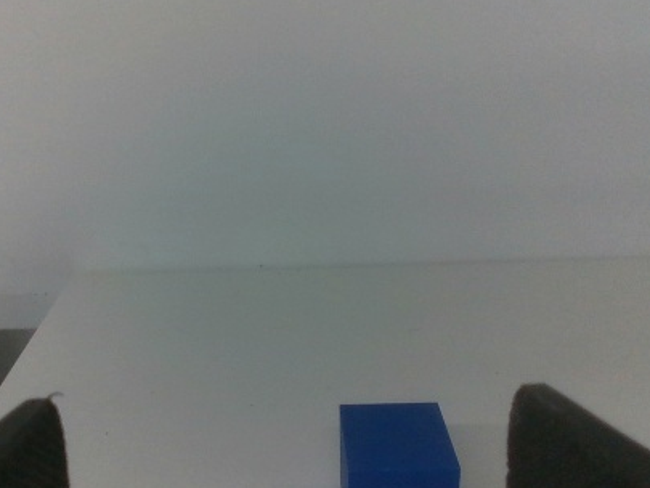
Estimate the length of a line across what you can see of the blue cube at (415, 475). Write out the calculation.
Real size ≈ 5.0 cm
Edges: (342, 475), (459, 475)
Apparent size = 459 - 342 = 117 px
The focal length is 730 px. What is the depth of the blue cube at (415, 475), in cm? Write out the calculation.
Distance from the camera = focal length · real size / apparent size = 730 · 5.0 / 117 = 31.2 cm
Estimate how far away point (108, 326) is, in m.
0.564
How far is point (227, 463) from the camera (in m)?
0.412
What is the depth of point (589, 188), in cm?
60.5
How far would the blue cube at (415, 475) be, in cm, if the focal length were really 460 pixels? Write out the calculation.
Distance from the camera = focal length · real size / apparent size = 460 · 5.0 / 117 = 19.7 cm
